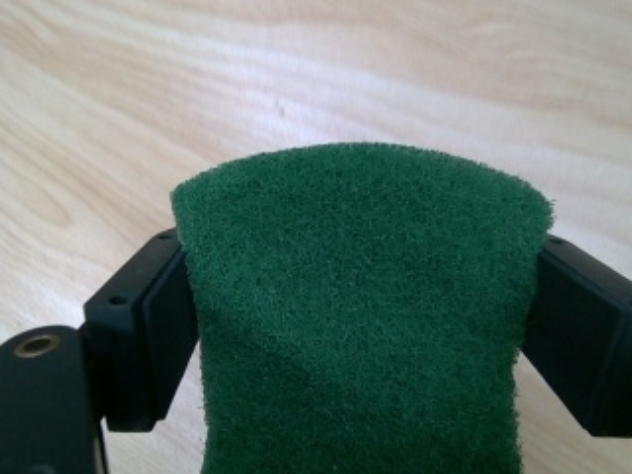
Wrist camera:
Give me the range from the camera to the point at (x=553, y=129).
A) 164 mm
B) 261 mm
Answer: A) 164 mm
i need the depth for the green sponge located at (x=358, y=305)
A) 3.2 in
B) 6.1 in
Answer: A) 3.2 in
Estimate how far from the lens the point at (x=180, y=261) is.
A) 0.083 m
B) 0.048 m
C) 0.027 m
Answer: A) 0.083 m
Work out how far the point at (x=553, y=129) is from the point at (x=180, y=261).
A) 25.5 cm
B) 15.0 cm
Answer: B) 15.0 cm
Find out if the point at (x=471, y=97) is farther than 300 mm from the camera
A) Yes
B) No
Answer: B) No
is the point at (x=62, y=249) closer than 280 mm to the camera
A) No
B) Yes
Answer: B) Yes
